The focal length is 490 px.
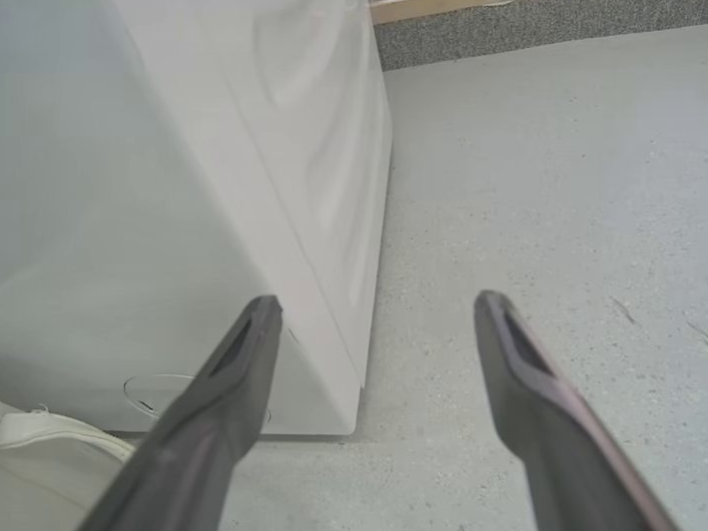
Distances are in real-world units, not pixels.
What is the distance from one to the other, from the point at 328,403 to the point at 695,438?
0.284m

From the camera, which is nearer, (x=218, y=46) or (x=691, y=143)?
(x=218, y=46)

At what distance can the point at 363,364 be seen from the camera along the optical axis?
437 mm

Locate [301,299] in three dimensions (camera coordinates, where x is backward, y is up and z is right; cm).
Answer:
(-30.1, -2.1, -3.2)

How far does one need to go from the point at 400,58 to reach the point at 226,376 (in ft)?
2.657

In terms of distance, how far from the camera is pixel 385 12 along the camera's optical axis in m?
0.746

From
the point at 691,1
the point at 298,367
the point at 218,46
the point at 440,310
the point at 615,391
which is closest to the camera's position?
the point at 218,46

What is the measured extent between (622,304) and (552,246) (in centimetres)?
9.6

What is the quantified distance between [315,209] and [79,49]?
19.0 cm

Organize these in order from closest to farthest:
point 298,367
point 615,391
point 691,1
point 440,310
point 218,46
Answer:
point 218,46 < point 298,367 < point 615,391 < point 440,310 < point 691,1

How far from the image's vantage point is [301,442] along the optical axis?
44.0cm

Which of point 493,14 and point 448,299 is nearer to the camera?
point 448,299

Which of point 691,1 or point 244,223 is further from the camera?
point 691,1

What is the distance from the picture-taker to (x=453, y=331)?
18.83 inches

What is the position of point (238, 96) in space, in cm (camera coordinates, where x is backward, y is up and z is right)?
(-23.4, 8.1, -5.5)

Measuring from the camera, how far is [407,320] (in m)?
0.497

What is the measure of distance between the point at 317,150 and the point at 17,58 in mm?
203

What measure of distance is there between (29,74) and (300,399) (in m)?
0.260

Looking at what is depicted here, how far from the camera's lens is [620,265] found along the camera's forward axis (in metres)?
0.487

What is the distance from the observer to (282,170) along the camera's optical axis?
0.926 feet

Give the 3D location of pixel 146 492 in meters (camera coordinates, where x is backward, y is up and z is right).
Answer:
(-0.067, -0.030, -0.027)

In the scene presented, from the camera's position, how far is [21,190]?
0.714 ft

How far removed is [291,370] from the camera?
325mm
